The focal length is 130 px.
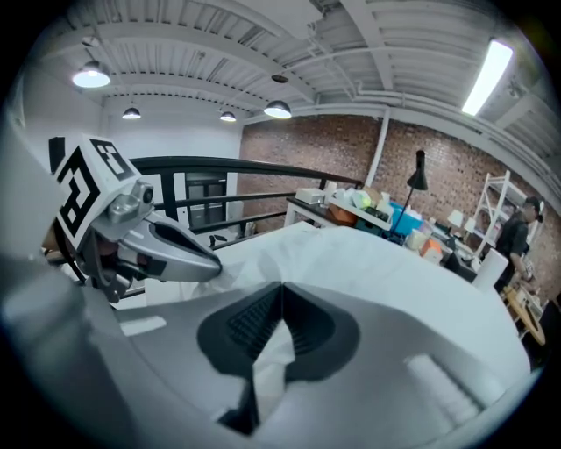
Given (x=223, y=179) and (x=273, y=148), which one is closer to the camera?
(x=273, y=148)

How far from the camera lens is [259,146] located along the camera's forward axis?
4.65m

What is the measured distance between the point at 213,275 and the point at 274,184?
433.9 cm

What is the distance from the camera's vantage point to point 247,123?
484.1 cm

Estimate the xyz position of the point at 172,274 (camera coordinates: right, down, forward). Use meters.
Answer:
(-0.095, 0.049, 0.089)

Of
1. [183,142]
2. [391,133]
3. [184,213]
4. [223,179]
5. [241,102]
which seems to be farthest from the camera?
[223,179]

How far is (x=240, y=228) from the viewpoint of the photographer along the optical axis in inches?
226.29

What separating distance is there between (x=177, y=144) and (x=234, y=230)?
429.2cm

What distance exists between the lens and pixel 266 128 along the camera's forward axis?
4210 mm

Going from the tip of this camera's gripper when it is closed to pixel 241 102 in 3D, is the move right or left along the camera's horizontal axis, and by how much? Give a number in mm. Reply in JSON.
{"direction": "left", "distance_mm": 1277}

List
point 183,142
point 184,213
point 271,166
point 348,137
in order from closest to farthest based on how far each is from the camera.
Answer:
point 271,166
point 348,137
point 183,142
point 184,213

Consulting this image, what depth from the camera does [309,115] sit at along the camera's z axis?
9.652 ft

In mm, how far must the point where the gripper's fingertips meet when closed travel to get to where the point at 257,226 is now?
5390

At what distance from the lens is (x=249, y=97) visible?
3.23m

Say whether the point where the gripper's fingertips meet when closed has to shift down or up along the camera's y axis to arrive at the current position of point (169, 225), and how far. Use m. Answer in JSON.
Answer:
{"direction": "up", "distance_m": 0.044}

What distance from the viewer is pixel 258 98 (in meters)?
3.39

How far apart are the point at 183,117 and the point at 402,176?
21.757 ft

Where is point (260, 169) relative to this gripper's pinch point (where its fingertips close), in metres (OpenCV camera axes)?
(-0.132, -0.368, 0.708)

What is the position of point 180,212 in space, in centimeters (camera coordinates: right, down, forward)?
(-433.7, -25.3, 478.6)

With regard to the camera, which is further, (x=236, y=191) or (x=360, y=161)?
(x=236, y=191)

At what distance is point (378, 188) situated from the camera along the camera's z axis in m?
2.21

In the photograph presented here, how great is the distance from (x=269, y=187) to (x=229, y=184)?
2.79 m

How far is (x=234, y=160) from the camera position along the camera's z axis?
66.6 centimetres

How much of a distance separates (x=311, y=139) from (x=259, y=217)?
3034mm

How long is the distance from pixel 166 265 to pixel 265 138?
16.974 ft

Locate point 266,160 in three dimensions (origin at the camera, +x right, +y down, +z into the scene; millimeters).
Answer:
(-582, -2092, 4466)

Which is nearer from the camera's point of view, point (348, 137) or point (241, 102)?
point (348, 137)
